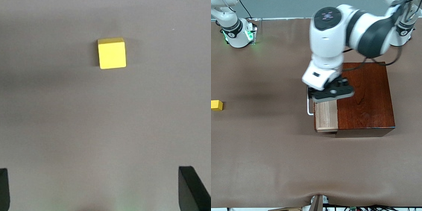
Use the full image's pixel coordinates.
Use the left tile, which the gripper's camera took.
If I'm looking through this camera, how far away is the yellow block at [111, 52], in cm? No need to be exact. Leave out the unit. 54
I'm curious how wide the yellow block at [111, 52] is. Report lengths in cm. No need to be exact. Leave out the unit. 5
